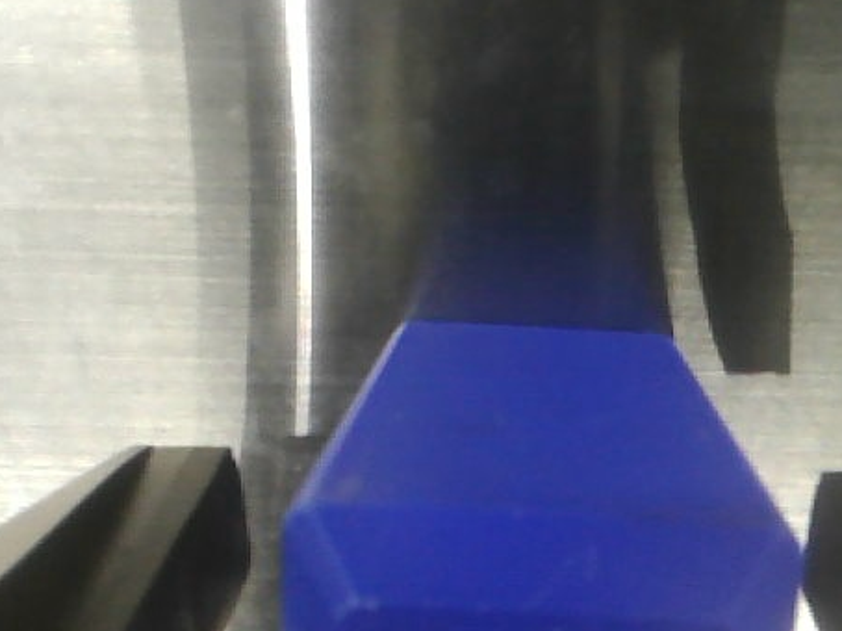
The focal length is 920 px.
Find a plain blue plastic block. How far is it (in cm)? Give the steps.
Pixel: (542, 559)
Endpoints: (284, 564), (798, 568)
Apparent size = √((798 - 284)² + (568 - 564)²) = 514 px
Real size ≈ 4.6 cm
Depth = focal length · real size / apparent size = 920 · 4.6 / 514 = 8.2 cm
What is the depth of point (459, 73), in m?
0.14
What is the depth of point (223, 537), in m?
0.11
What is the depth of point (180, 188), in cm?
14.4
